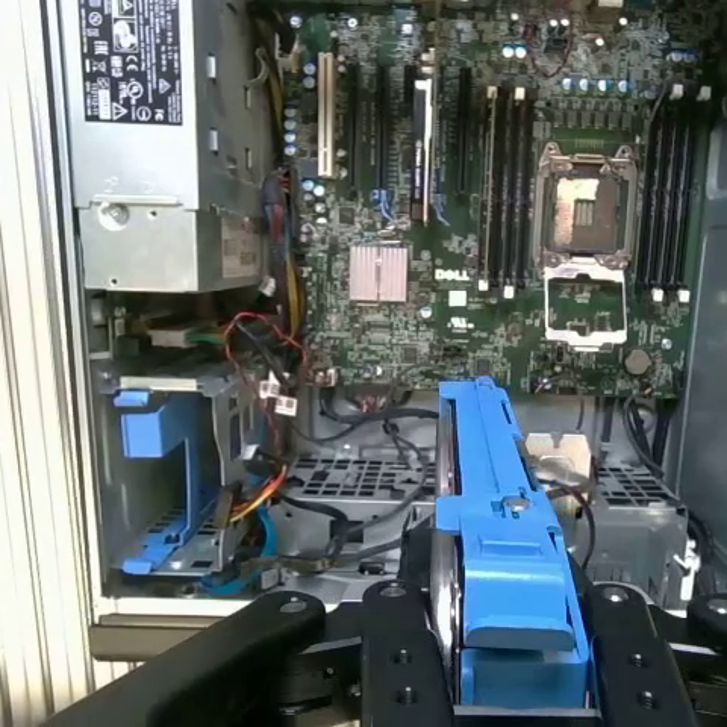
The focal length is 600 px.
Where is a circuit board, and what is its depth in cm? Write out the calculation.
Position in the image: (424, 256)
Edges: (296, 197), (699, 201)
Apparent size = sqrt((699 - 296)^2 + (201 - 197)^2) = 403 px
Real size: about 31.4 cm
Depth = focal length * real size / apparent size = 600 * 31.4 / 403 = 46.7 cm
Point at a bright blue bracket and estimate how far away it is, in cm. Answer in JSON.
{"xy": [524, 658], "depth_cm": 9.8}
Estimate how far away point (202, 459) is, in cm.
41.0
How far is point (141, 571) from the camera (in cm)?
35.6
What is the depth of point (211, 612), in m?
0.353
